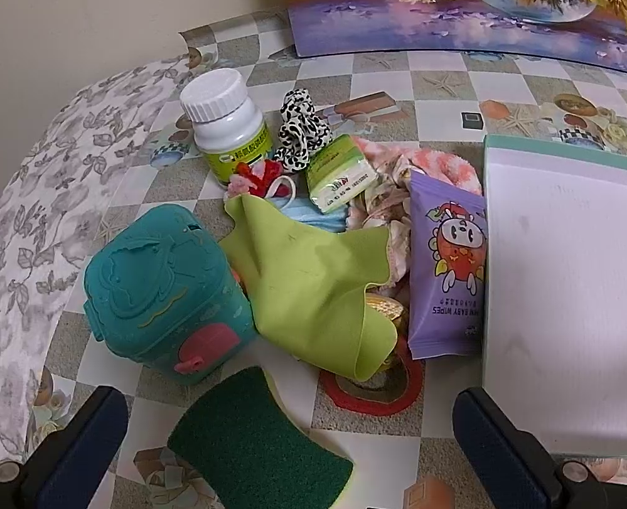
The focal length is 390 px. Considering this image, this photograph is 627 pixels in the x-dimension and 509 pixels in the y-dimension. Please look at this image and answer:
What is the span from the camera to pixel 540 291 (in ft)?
0.75

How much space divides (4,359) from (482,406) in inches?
16.55

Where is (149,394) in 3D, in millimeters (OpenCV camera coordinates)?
(-118, 100, 246)

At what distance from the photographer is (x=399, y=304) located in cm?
21.2

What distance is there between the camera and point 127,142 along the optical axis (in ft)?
1.44

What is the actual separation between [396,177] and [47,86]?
0.80 m

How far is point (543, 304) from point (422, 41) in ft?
1.14

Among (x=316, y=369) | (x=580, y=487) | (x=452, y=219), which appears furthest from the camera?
(x=316, y=369)

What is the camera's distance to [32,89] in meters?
0.63

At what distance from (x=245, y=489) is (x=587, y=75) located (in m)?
0.54

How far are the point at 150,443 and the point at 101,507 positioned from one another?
67 mm

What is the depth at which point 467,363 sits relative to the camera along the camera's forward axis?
0.713ft

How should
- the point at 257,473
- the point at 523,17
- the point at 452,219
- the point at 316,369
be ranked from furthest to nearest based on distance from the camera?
the point at 523,17 > the point at 316,369 > the point at 452,219 > the point at 257,473

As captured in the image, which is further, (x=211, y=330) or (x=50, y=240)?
(x=50, y=240)

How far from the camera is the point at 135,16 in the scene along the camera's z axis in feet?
1.68

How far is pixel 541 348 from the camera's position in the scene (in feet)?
0.68

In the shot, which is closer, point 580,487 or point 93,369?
point 580,487

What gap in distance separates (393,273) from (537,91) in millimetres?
302

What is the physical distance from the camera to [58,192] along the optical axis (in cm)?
42.0

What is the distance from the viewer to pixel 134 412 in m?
0.24

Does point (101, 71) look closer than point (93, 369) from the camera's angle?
No

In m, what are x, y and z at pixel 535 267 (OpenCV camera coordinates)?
(0.156, 0.007, 0.237)

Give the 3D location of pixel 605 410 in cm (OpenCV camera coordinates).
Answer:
(18.6, 9.2, 17.4)
